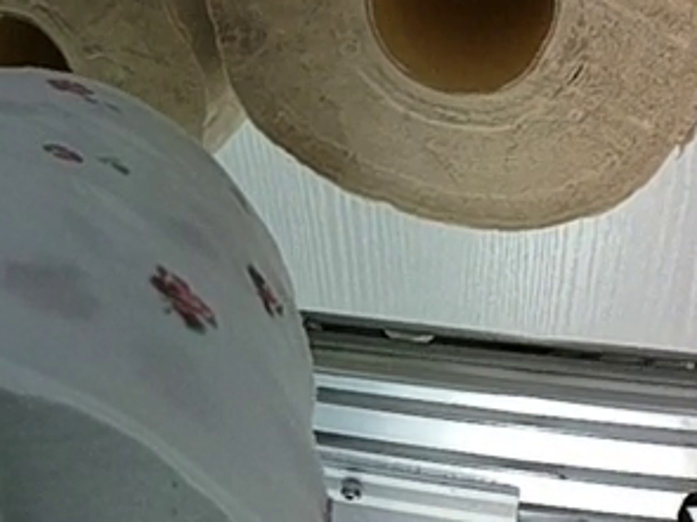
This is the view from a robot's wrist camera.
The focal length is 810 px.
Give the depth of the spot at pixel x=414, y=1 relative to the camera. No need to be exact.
18 cm.
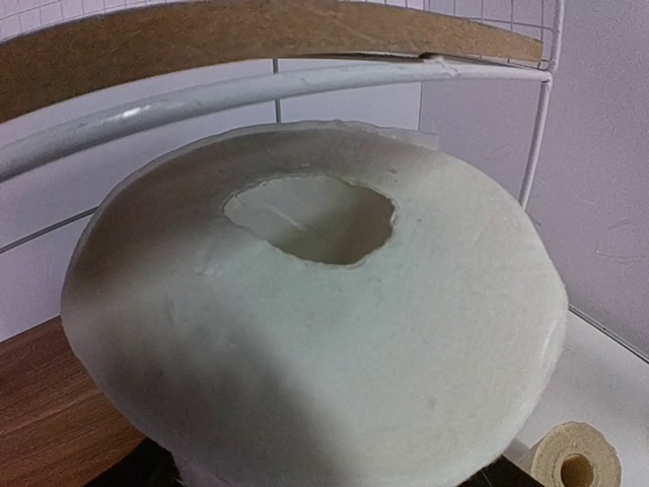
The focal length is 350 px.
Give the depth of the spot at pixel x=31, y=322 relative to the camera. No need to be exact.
39 cm.
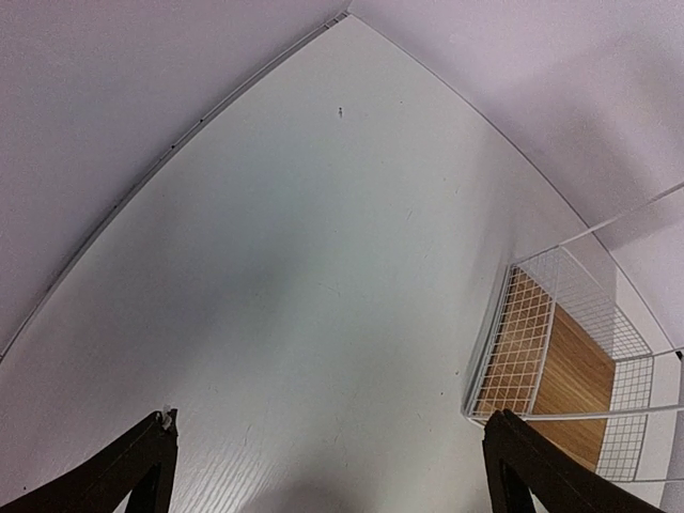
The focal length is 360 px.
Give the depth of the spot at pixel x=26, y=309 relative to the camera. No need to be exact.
21 cm.
